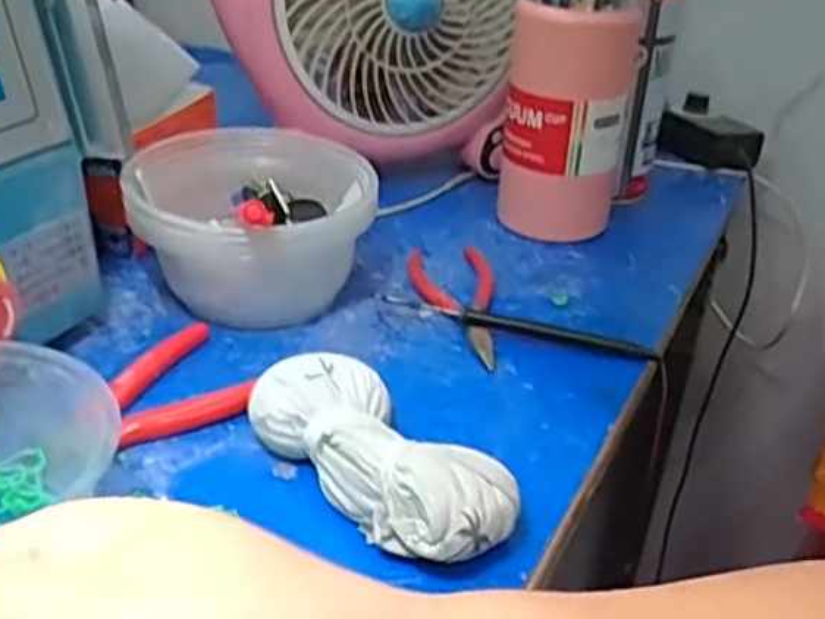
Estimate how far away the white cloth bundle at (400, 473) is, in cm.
38.8
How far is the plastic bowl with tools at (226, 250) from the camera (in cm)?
52.5
